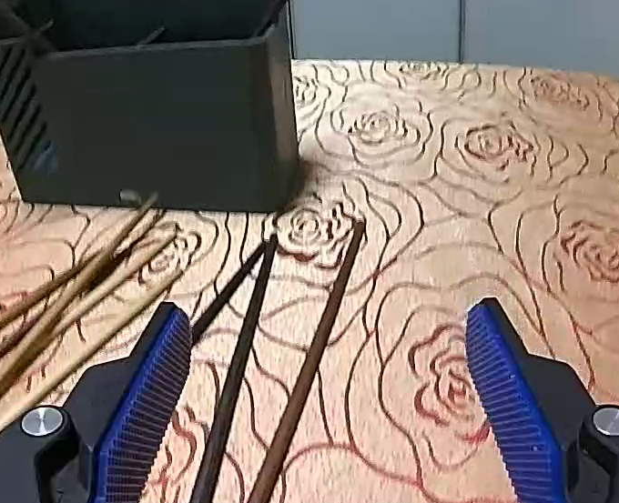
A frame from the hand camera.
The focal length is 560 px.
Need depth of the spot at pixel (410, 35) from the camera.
42.6 inches
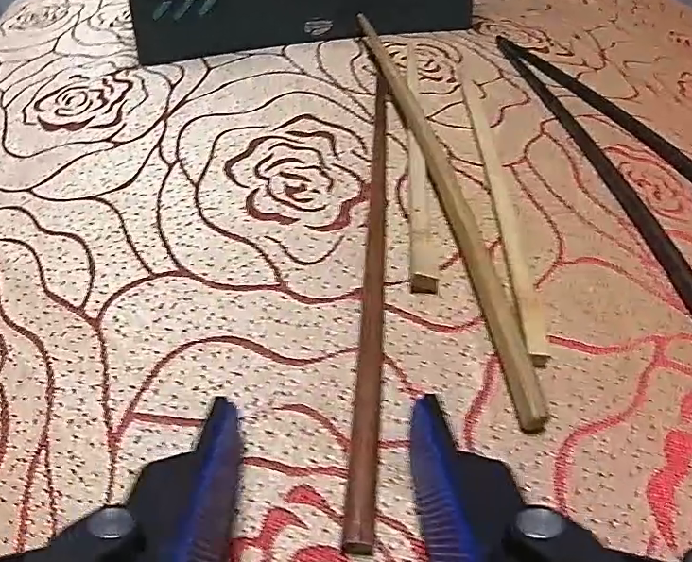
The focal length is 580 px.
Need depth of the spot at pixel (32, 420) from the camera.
5.1 inches
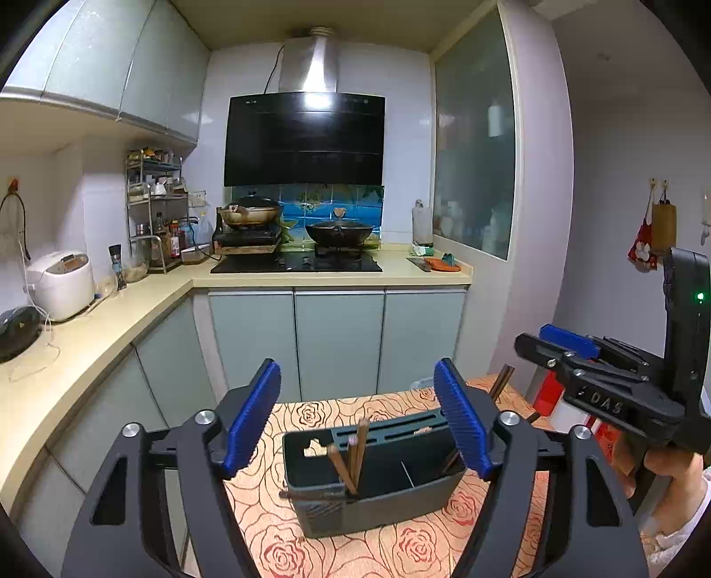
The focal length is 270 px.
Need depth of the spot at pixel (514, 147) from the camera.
29.4 inches
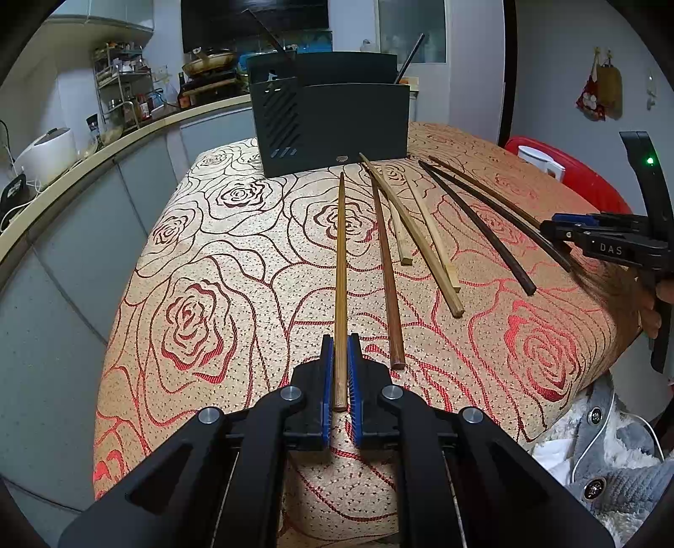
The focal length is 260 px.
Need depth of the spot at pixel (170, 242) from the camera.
8.5 inches
